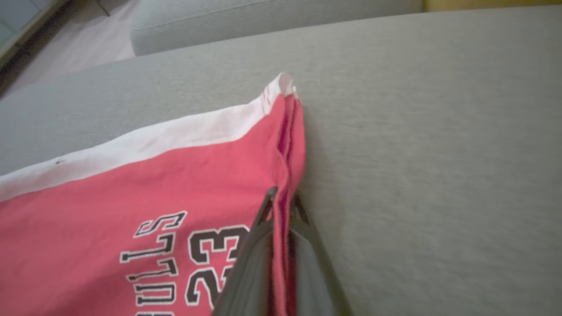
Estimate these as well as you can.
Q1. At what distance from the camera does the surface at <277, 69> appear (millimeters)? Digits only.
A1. 184

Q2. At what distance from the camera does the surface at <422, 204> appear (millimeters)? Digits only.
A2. 111

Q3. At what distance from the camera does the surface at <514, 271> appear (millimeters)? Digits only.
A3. 91

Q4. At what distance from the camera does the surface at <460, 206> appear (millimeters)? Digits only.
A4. 107

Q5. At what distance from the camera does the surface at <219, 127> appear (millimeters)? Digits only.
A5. 169

